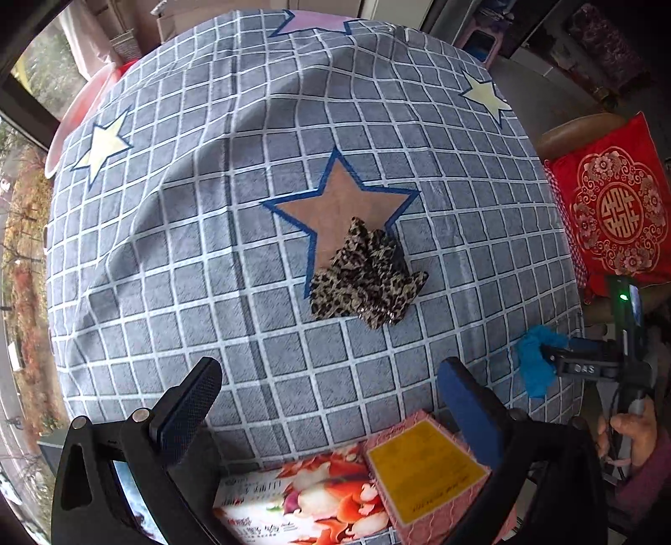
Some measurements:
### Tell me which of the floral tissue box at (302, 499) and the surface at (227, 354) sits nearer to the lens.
The floral tissue box at (302, 499)

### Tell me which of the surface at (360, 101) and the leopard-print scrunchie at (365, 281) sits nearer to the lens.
The leopard-print scrunchie at (365, 281)

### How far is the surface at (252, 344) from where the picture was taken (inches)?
Roughly 8.8 inches

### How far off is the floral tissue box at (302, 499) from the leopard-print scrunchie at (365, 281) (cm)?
Roughly 19.6 centimetres

